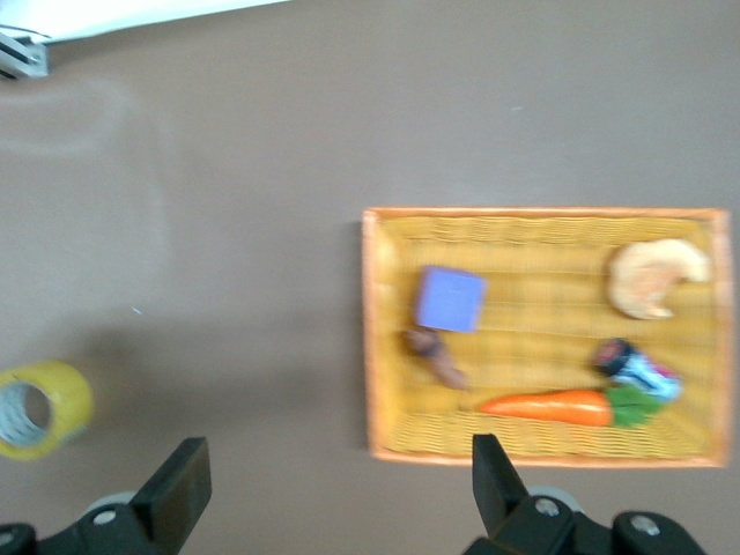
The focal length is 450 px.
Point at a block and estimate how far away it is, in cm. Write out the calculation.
Pixel: (451, 297)
Edges: (420, 294), (480, 306)
Size in the image = √((480 − 420)² + (306 − 294)²) = 61 px
Actual size ≈ 6.7 cm
Distance from the camera = focal length × actual size / size in the image = 450 × 6.7 / 61 = 49.4 cm
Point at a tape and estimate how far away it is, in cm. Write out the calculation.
Pixel: (27, 439)
Edges: (46, 361), (46, 453)
Size in the image = 453 − 361 = 92 px
Actual size ≈ 11.2 cm
Distance from the camera = focal length × actual size / size in the image = 450 × 11.2 / 92 = 54.8 cm
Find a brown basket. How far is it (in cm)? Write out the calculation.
Pixel: (548, 315)
Edges: (548, 208), (548, 465)
Size in the image = 465 − 208 = 257 px
Actual size ≈ 28.4 cm
Distance from the camera = focal length × actual size / size in the image = 450 × 28.4 / 257 = 49.7 cm
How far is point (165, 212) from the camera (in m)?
0.569
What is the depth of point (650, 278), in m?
0.495
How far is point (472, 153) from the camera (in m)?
0.551
